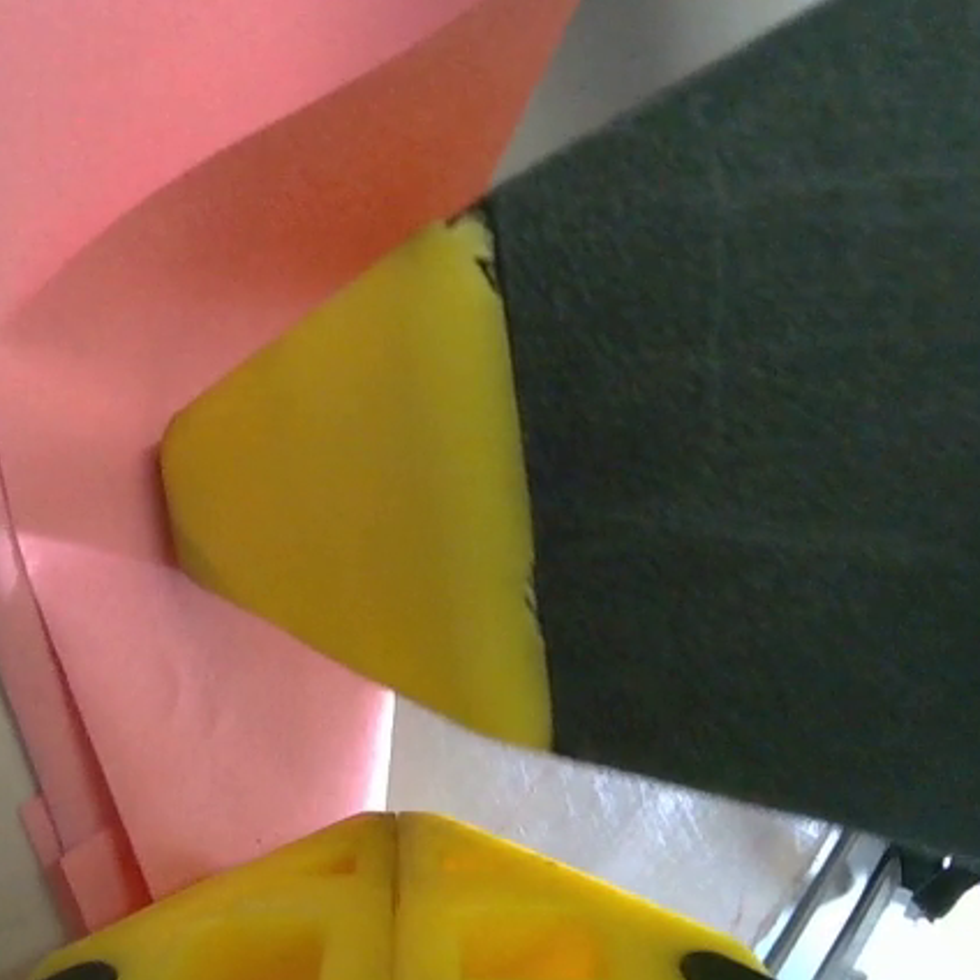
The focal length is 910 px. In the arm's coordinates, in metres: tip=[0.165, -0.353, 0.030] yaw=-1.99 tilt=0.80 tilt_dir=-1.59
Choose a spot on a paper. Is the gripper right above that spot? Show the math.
Paper: pixel (100, 176)
Going straight down, the gripper lands at: (313, 815)
Gap right in the image ≈ -0.022 m
Gap up in the image ≈ 0.067 m
Image right, in the arm's axes = (cos(yaw), sin(yaw)) = (cos(-1.99), sin(-1.99)) = (-0.407, -0.913)
Image up, in the arm's axes = (-sin(yaw), cos(yaw)) = (0.913, -0.407)
Move = gap right × image right + gap up × image up = -0.022 × (-0.407, -0.913) + 0.067 × (0.913, -0.407) = (0.070, -0.007) m
New position = tip + move = (0.165, -0.353) + (0.070, -0.007) = (0.235, -0.360) m
Distance to move = √(0.070² + (-0.007)²) = 0.070 m
Lined up (within 0.02 m)? 0.070 ≥ 0.02, so no
